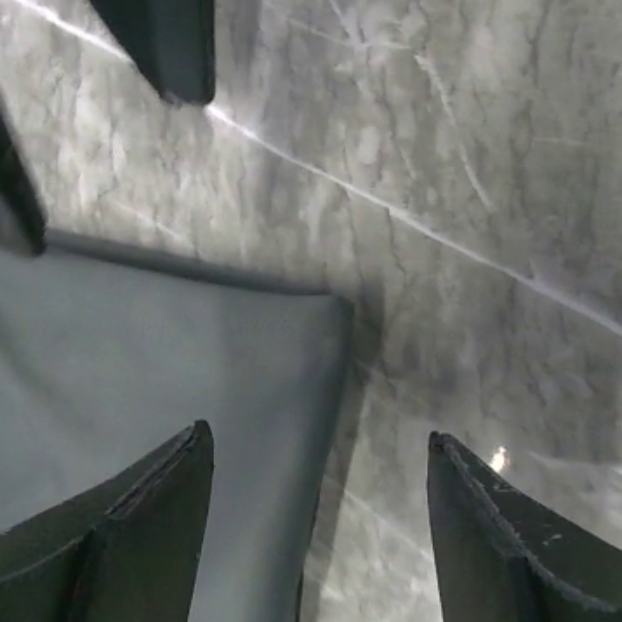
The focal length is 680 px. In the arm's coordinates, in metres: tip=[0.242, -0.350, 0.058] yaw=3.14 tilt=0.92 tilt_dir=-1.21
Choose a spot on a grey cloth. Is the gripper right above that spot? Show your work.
Grey cloth: pixel (18, 379)
Going straight down, the gripper lands at: (395, 423)
Offset right in the picture ≈ -0.148 m
Offset up in the picture ≈ 0.008 m
Picture right, in the arm's axes = (cos(yaw), sin(yaw)) = (cos(3.14), sin(3.14)) = (-1.000, 0.002)
Picture up, in the arm's axes = (-sin(yaw), cos(yaw)) = (-0.002, -1.000)
Move = offset right · picture right + offset up · picture up = -0.148 · (-1.000, 0.002) + 0.008 · (-0.002, -1.000) = (0.148, -0.008) m
New position = tip + move = (0.242, -0.350) + (0.148, -0.008) = (0.390, -0.358) m
Length of the move = √(0.148² + (-0.008)²) = 0.148 m
Lined up (within 0.02 m)? 0.148 ≥ 0.02, so no
